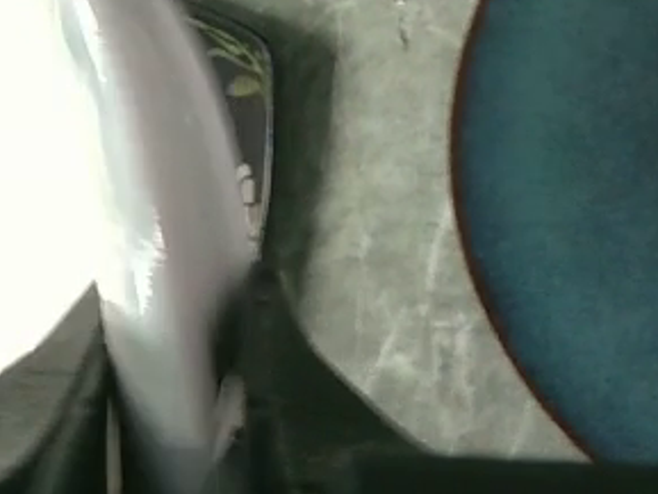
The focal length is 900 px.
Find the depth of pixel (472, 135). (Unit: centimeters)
I'd say 30.3cm.
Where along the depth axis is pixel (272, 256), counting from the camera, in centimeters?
The depth is 42.9cm.
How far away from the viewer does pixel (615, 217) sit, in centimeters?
29.0cm from the camera.
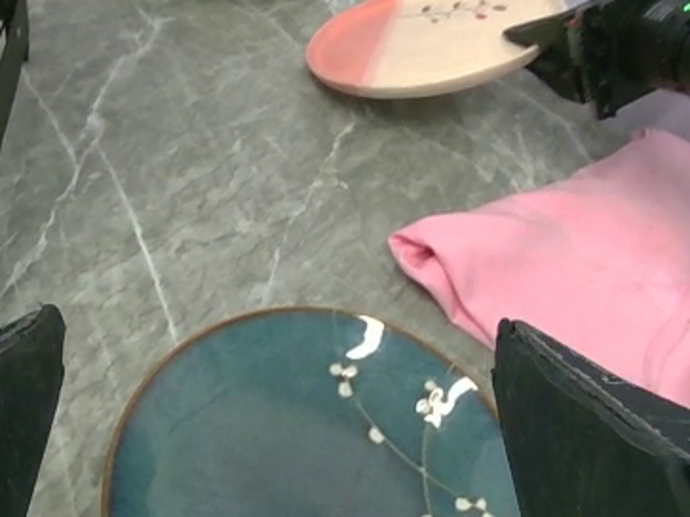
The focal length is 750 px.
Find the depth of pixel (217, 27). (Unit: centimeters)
I'd say 63.3cm.
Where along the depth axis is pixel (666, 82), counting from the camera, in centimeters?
The depth is 47.0cm.
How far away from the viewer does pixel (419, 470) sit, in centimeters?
40.1cm from the camera.
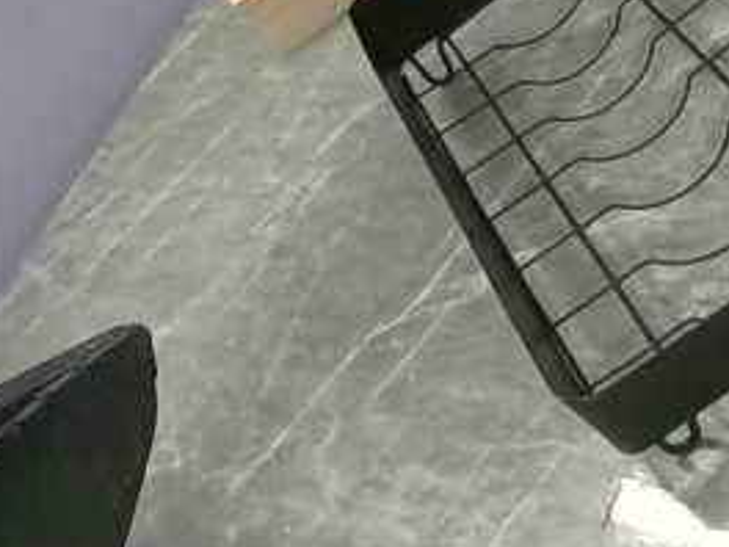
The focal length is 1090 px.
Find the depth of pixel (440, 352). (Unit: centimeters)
I'd say 50.9cm.
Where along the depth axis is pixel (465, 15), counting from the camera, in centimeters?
The depth is 57.3cm.
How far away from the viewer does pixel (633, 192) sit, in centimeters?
47.4cm from the camera.
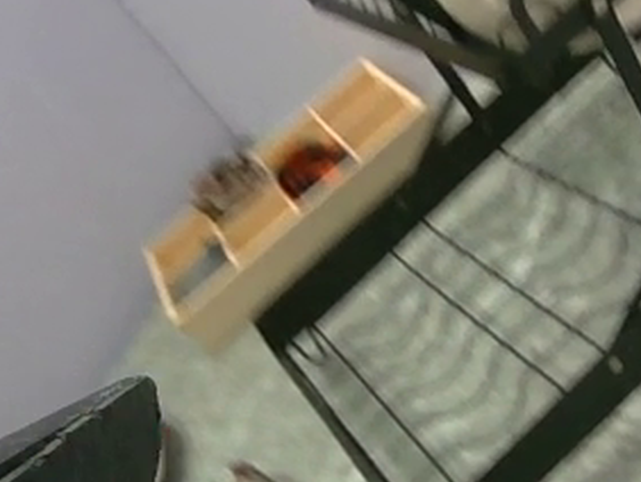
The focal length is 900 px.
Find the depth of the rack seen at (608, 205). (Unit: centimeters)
I'd say 65.8cm.
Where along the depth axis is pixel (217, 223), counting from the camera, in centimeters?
The depth is 91.6cm.
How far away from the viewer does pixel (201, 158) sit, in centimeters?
114.2cm from the camera.
